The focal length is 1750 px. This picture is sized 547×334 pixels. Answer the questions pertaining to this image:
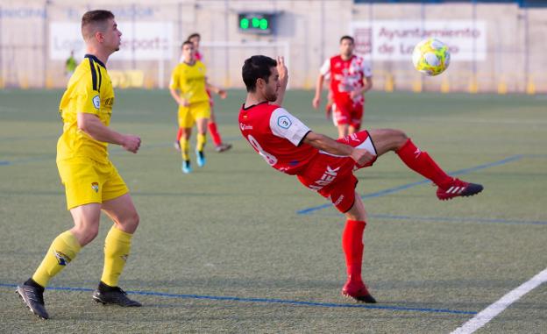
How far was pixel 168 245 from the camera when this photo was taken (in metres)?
16.2

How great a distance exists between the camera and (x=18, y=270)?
14.1 metres

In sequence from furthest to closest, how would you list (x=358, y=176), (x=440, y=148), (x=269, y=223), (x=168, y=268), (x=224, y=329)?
(x=440, y=148), (x=358, y=176), (x=269, y=223), (x=168, y=268), (x=224, y=329)

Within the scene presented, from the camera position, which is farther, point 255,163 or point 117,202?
point 255,163

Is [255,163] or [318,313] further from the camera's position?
[255,163]

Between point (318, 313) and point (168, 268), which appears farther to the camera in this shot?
point (168, 268)

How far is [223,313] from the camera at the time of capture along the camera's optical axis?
1167 cm

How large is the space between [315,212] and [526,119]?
100ft

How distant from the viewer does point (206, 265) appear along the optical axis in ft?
47.8

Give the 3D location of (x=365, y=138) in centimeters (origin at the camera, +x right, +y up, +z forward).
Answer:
(61, 19, 1161)

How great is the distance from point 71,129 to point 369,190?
40.9 ft

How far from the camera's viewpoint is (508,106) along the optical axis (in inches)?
2471

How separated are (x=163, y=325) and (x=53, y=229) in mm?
6871

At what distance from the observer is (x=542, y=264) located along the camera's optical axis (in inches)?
574

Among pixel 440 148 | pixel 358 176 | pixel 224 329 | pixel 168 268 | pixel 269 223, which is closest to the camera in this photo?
pixel 224 329

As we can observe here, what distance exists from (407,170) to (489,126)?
56.4 ft

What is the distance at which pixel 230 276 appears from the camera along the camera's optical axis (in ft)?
45.2

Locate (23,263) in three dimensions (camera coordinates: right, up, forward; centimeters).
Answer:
(-208, -80, 1456)

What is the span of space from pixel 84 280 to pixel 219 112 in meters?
43.0

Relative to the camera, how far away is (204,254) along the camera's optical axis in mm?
15389

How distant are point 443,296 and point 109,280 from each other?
2.41 m

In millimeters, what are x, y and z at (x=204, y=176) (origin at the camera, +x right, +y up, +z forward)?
(-1043, -146, 26521)

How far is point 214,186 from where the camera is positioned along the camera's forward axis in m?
24.3
